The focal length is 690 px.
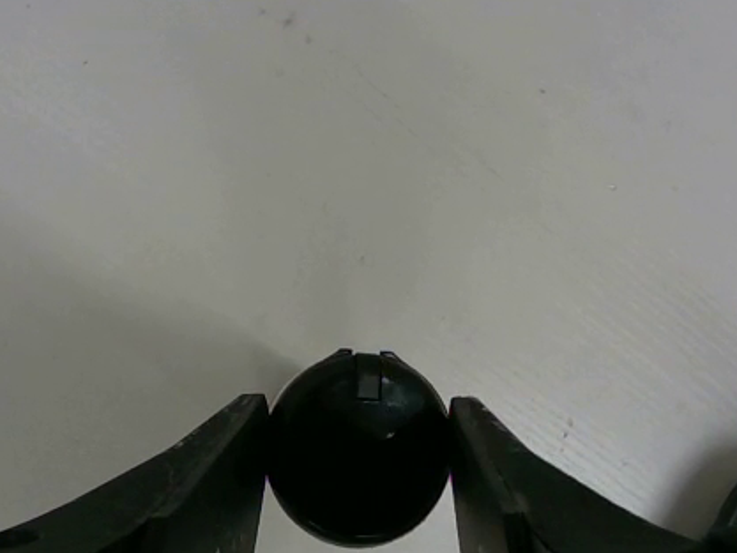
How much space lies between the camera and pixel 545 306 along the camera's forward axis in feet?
0.865

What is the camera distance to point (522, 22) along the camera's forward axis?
0.286 m

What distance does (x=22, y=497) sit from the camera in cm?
23.0

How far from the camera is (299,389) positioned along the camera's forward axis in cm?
14.5

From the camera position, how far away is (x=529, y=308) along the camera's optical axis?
26.3cm

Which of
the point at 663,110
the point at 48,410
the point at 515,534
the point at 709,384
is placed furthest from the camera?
the point at 663,110

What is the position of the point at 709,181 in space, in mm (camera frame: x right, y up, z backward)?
(140, 39, -282)

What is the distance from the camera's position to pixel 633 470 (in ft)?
0.837

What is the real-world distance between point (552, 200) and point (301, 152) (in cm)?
9.9

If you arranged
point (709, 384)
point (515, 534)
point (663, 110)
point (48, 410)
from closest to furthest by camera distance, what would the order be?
point (515, 534), point (48, 410), point (709, 384), point (663, 110)

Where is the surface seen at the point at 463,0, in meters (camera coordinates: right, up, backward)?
(0.038, 0.110, -0.285)

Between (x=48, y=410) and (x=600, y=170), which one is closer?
(x=48, y=410)

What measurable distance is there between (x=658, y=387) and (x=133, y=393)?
0.197 m

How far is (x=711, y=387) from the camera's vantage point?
0.265m

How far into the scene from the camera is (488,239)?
26.6 cm

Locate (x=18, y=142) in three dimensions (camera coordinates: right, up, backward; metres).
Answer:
(-0.126, 0.048, -0.254)

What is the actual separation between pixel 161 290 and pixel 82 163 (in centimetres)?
5.5

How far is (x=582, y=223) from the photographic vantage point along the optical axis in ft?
0.893

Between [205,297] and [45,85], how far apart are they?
98mm

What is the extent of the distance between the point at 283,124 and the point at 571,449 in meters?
0.164

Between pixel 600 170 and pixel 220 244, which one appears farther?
pixel 600 170

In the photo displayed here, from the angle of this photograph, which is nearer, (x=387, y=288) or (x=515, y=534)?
(x=515, y=534)

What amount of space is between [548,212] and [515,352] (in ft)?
0.187
